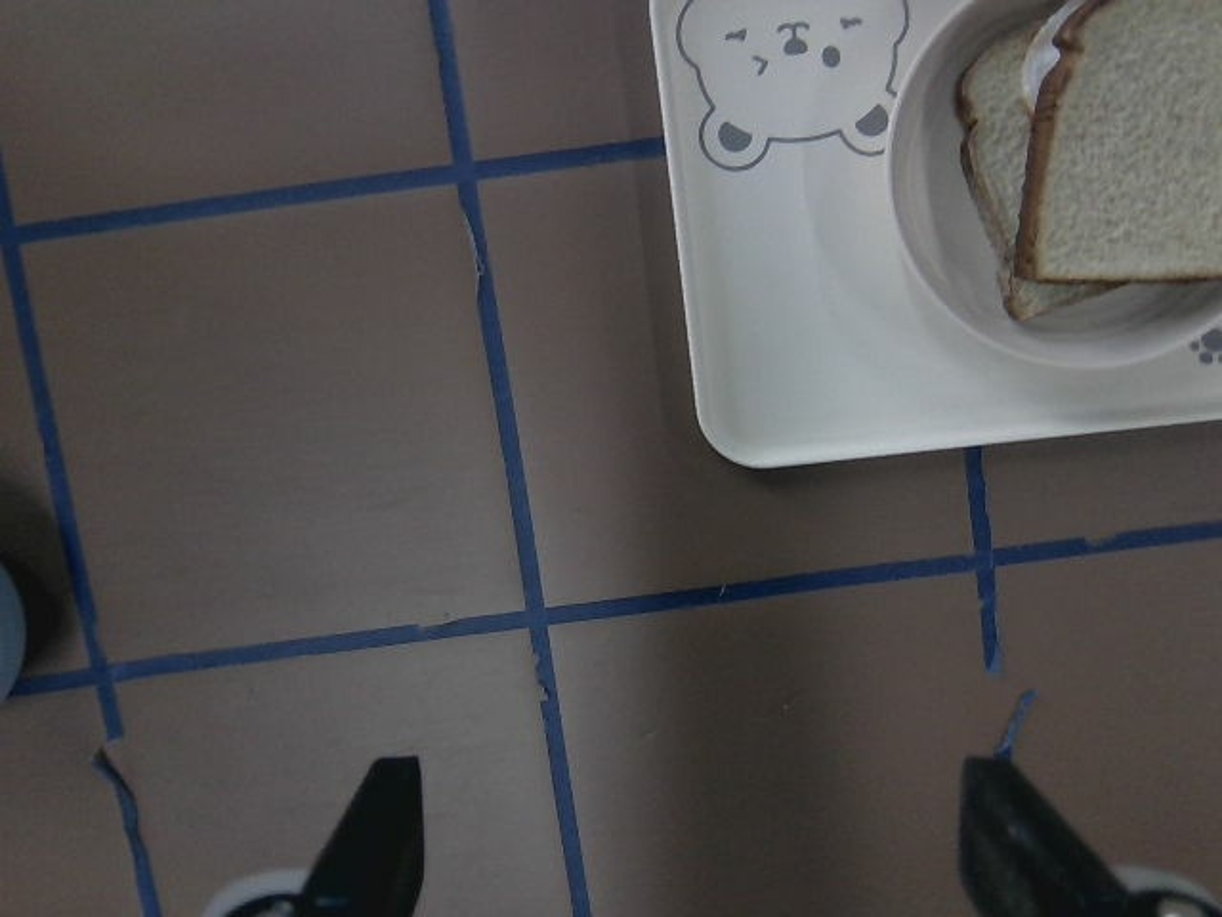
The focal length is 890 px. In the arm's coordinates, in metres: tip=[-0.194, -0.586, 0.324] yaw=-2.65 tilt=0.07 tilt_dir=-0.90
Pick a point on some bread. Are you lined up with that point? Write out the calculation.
Bread: at (1121, 190)
Spot straight below the gripper: (651, 540)
Gap right in the picture ≈ 0.221 m
Gap up in the picture ≈ 0.167 m
Picture right, in the arm's axes = (cos(yaw), sin(yaw)) = (cos(-2.65), sin(-2.65)) = (-0.882, -0.472)
Picture up, in the arm's axes = (-sin(yaw), cos(yaw)) = (0.472, -0.882)
Move = gap right × picture right + gap up × picture up = 0.221 × (-0.882, -0.472) + 0.167 × (0.472, -0.882) = (-0.116, -0.252) m
New position = tip + move = (-0.194, -0.586) + (-0.116, -0.252) = (-0.310, -0.838) m
Length of the move = √((-0.116)² + (-0.252)²) = 0.277 m
Lined up (within 0.02 m)? 0.277 ≥ 0.02, so no
